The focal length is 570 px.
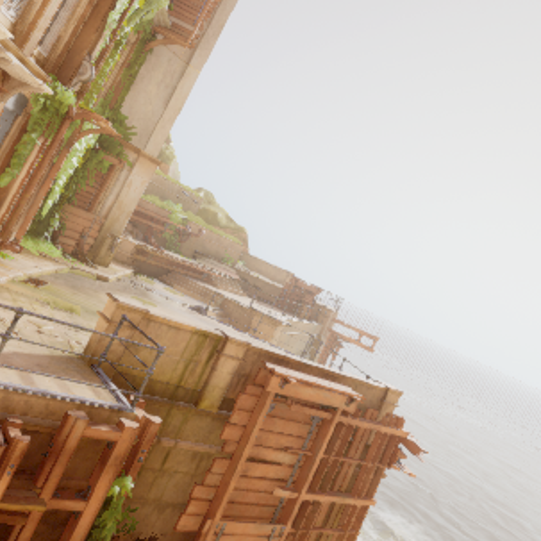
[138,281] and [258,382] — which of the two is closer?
[258,382]

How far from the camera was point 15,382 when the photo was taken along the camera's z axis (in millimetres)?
8476

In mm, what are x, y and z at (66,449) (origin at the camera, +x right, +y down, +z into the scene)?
(-2559, 2278, 8325)

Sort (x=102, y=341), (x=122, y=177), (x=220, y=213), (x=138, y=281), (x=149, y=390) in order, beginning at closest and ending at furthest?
(x=102, y=341) < (x=149, y=390) < (x=122, y=177) < (x=138, y=281) < (x=220, y=213)

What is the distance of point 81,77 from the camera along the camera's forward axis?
15.6 metres

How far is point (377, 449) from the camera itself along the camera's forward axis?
14.8m

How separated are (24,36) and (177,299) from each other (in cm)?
1327

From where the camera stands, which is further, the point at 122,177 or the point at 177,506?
the point at 122,177

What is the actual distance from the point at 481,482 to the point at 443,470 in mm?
4700

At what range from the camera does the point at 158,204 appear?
30848 mm

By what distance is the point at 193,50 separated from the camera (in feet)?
74.3

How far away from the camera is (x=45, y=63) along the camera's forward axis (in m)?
15.1

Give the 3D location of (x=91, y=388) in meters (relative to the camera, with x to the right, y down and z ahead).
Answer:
(-2.60, 1.72, 9.50)

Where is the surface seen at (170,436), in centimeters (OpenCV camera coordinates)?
(-177, 310, 1177)

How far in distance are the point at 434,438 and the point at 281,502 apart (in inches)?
2291

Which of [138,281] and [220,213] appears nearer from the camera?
[138,281]

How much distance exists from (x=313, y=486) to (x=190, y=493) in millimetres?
3115

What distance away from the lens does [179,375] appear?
11640 millimetres

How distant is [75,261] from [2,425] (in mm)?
13541

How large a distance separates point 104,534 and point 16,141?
10241 millimetres

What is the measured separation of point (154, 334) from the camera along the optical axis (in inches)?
439

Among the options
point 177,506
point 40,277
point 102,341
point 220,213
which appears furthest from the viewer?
point 220,213

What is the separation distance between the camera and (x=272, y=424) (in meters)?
12.8
